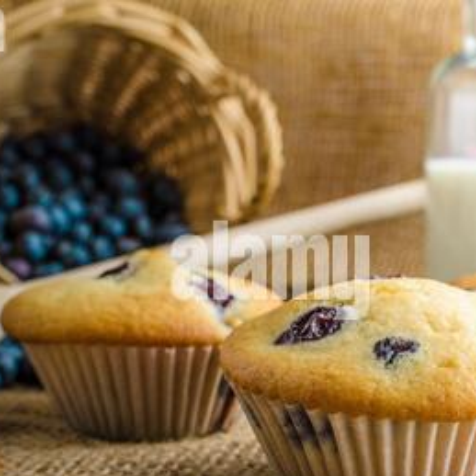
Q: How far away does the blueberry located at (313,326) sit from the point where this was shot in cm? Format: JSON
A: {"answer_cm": 35.7}
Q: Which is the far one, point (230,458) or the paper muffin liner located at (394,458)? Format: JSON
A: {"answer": "point (230,458)"}
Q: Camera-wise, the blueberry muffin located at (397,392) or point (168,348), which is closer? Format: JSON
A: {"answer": "blueberry muffin located at (397,392)"}
